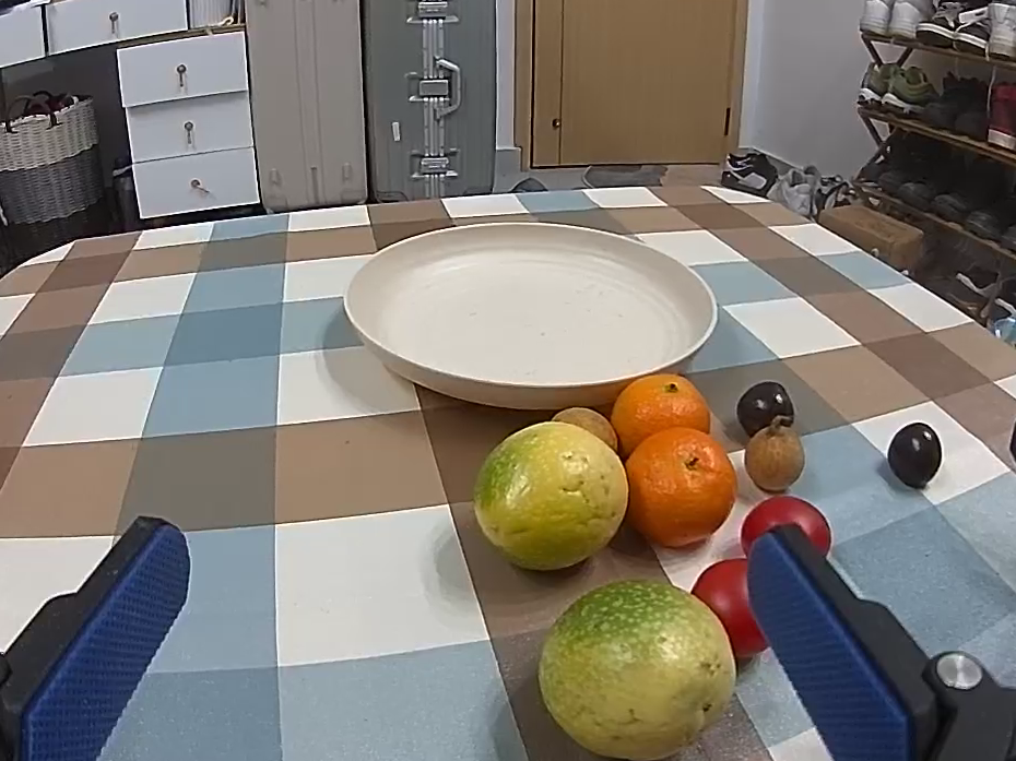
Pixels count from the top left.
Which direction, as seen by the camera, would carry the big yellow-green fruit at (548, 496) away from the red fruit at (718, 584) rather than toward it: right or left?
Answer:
Left
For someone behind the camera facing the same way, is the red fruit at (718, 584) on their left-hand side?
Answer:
No
